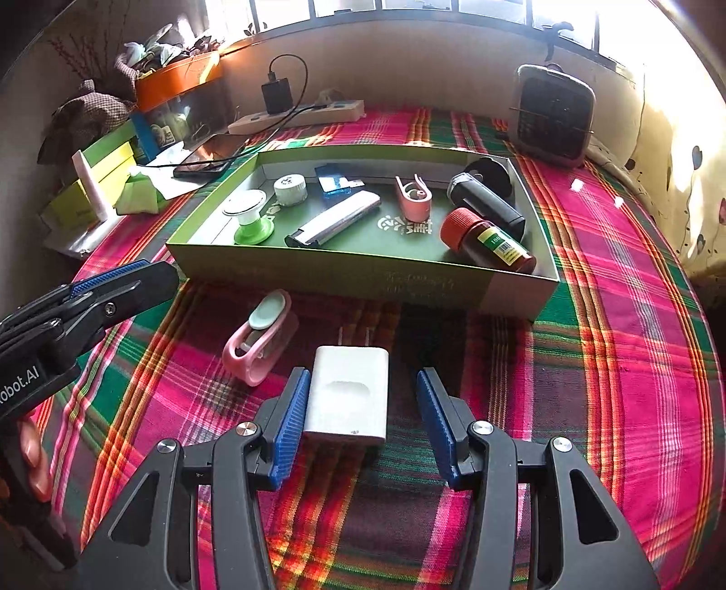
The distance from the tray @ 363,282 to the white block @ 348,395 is 0.062 meters.
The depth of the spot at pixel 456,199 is 0.192 meters.
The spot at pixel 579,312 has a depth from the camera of 0.139 meters.
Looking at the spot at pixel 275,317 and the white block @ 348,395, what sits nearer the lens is the white block @ 348,395.
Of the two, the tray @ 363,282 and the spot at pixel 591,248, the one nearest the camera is the tray @ 363,282.
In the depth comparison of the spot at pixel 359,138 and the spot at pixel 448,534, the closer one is the spot at pixel 448,534.
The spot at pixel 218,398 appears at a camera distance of 0.129 meters.
